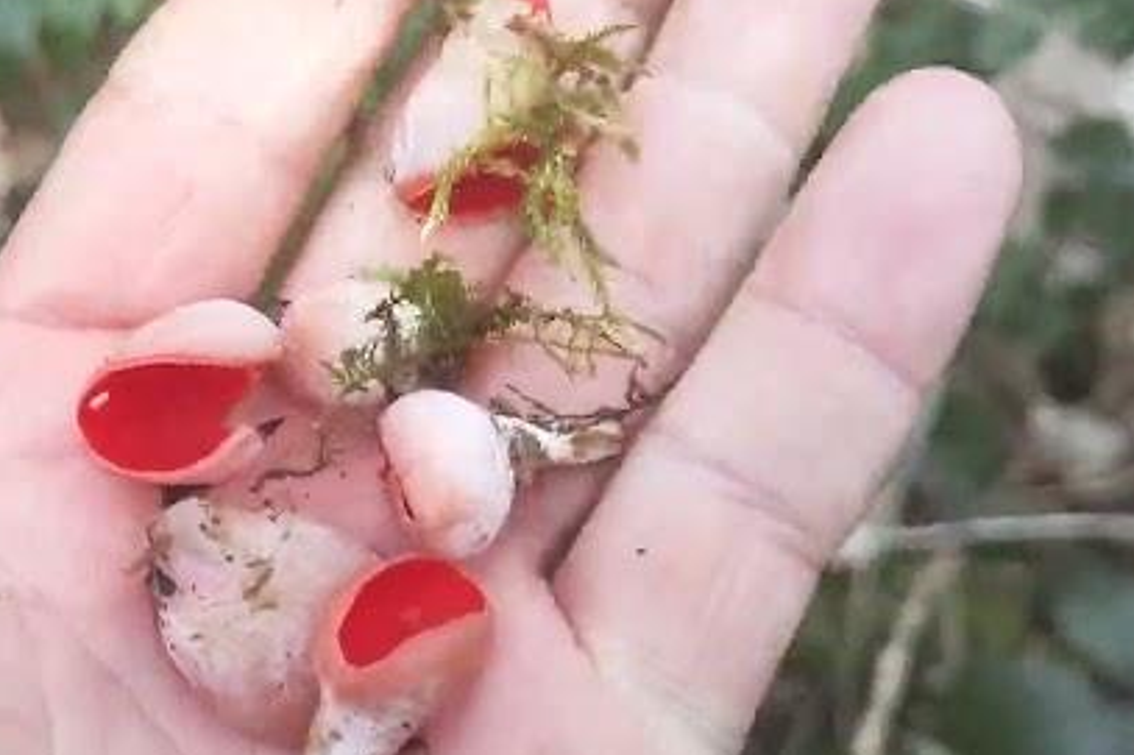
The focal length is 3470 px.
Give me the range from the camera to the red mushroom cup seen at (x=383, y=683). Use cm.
around 32.7 centimetres

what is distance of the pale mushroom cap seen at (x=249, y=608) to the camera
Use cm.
around 33.3 centimetres

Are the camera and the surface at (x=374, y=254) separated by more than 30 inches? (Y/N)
N

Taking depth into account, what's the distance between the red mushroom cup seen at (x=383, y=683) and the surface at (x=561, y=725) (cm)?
around 2.3 centimetres

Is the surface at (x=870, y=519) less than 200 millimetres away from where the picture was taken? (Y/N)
N

